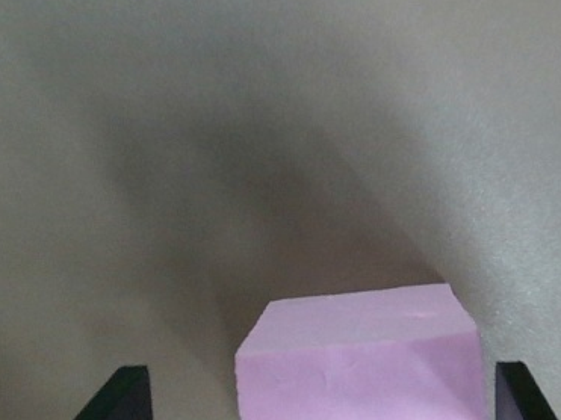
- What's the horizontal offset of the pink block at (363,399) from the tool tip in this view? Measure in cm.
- 1.1 cm right
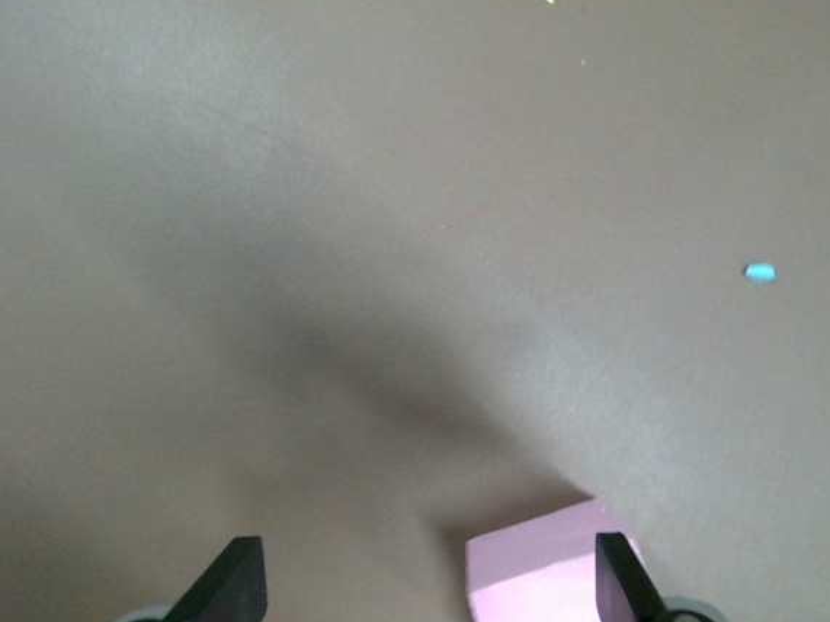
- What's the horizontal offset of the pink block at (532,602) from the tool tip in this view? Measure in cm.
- 3.3 cm right
